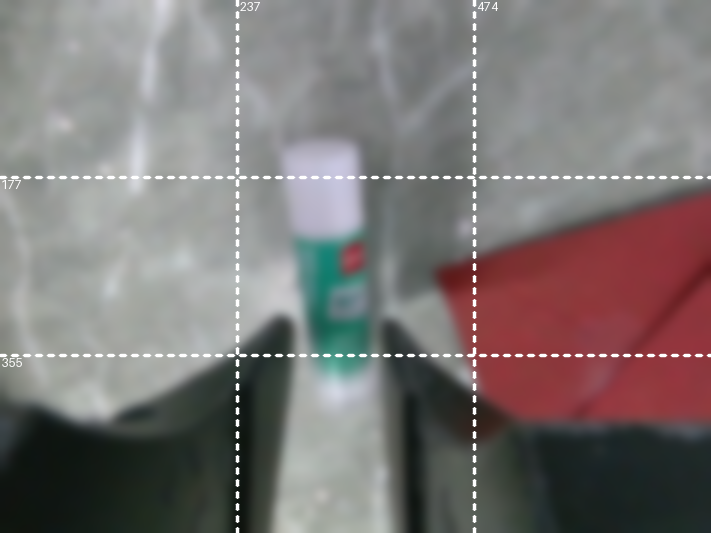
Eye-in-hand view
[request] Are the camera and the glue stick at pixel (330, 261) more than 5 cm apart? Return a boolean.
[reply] True
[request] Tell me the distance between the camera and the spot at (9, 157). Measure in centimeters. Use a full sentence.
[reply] Seen from the camera, the spot at (9, 157) lies at a depth of 14.7 cm.
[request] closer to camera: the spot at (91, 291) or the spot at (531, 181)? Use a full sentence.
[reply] Between the spot at (91, 291) and the spot at (531, 181), the lens is nearest to the spot at (531, 181).
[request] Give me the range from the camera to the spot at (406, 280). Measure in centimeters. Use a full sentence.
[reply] From where the picture was taken, the spot at (406, 280) is about 15.6 cm away.
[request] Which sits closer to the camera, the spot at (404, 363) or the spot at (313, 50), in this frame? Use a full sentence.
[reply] Of the spot at (404, 363) and the spot at (313, 50), nearest the camera position is the spot at (404, 363).
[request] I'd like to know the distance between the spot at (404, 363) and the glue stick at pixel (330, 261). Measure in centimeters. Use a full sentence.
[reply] distance from the spot at (404, 363) to the glue stick at pixel (330, 261) is roughly 3.5 cm
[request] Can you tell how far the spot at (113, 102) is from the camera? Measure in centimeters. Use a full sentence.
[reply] The range from the camera to the spot at (113, 102) is 13.6 cm.
